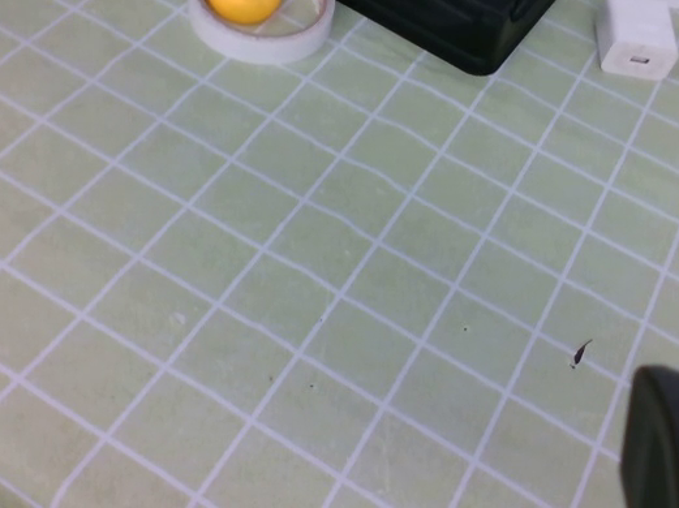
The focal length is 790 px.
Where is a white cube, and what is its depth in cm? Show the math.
Location: (634, 29)
Opposite edges: (595, 29), (675, 43)
Apparent size = √((675 - 595)² + (43 - 29)²) = 81 px
Real size ≈ 5.3 cm
Distance from the camera = focal length · real size / apparent size = 790 · 5.3 / 81 = 51.7 cm
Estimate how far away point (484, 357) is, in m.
0.40
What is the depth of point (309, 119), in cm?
47.0
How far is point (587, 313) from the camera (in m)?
0.42
